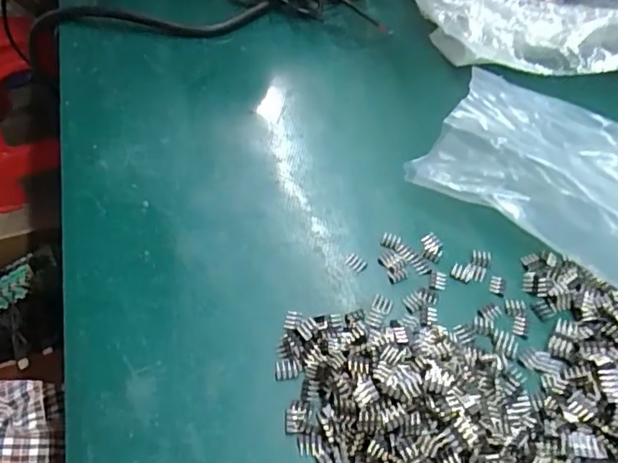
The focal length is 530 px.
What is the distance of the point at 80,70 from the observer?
0.353 m

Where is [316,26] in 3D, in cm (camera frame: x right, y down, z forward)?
(0.5, -15.9, 40.1)

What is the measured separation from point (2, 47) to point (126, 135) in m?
0.707

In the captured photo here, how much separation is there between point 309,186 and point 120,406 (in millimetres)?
153

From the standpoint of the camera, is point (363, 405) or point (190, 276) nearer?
point (363, 405)

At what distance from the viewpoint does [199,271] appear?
269 millimetres

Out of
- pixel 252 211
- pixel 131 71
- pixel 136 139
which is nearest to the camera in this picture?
pixel 252 211

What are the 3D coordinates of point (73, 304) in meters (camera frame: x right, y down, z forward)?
(-0.115, 0.036, 0.254)

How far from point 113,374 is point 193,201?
0.337 feet

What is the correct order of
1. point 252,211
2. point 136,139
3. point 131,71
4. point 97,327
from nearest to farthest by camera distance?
point 97,327, point 252,211, point 136,139, point 131,71

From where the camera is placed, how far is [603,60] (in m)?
0.339

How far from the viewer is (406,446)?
0.698 ft

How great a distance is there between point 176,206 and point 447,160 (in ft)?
0.531

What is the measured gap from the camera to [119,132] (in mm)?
323

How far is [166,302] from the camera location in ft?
0.853

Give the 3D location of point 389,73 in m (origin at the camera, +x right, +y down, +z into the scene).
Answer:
(0.057, -0.113, 0.375)

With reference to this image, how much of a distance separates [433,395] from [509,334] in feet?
0.209

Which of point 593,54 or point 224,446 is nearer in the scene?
point 224,446

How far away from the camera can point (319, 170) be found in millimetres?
317

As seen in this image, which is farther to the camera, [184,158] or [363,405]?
[184,158]

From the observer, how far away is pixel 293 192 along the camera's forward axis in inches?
12.05

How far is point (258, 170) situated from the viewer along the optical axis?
0.314 m

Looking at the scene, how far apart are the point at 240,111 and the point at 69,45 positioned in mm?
145
